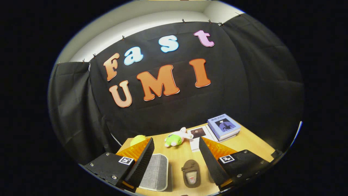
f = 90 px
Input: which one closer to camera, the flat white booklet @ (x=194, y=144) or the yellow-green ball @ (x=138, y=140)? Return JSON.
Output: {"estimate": "flat white booklet"}
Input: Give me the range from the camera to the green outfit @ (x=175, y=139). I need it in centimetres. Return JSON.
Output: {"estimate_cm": 53.5}
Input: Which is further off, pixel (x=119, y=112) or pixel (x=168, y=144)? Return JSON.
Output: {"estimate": "pixel (x=119, y=112)"}
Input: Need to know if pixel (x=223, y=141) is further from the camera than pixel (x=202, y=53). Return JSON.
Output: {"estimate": false}
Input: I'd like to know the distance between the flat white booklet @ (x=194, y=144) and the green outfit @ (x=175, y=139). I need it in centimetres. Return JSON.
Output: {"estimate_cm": 13.4}
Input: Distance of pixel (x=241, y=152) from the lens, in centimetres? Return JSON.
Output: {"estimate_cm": 6.6}
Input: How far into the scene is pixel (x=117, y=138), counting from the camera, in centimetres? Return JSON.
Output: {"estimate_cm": 94.1}
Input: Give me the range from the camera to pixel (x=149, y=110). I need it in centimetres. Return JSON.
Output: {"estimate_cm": 86.0}
